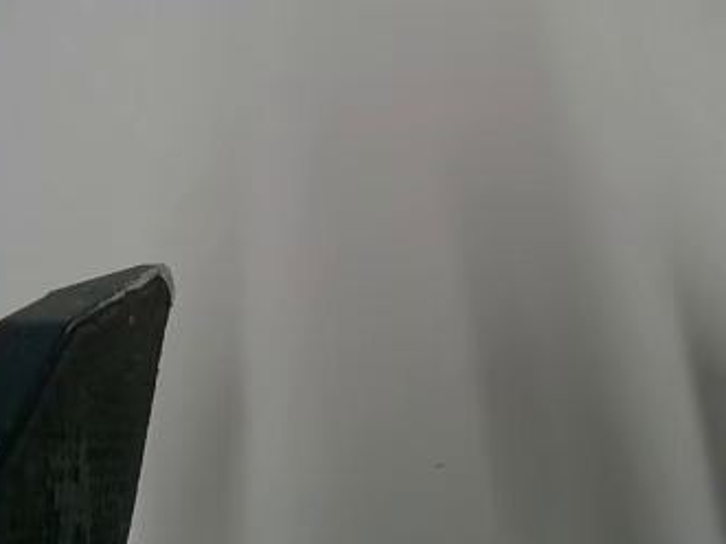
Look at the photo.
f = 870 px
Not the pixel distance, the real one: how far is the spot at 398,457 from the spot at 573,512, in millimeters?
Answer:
around 28 mm
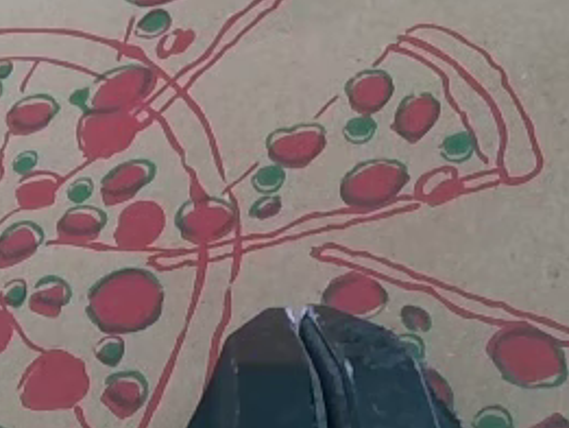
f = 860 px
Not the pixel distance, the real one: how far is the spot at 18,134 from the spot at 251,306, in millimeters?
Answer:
around 55 mm
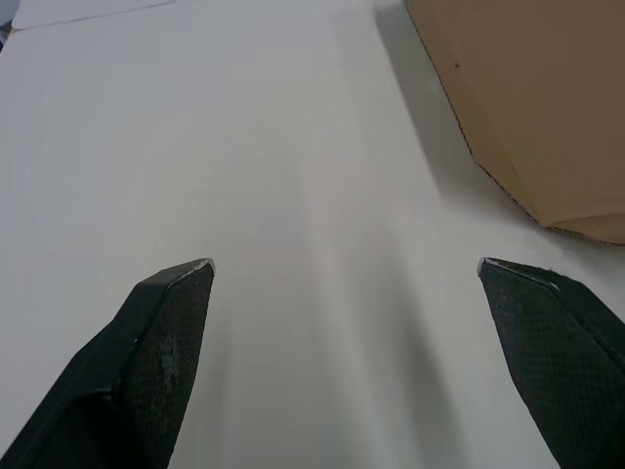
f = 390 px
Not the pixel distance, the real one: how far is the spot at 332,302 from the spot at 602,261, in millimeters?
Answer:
around 112 mm
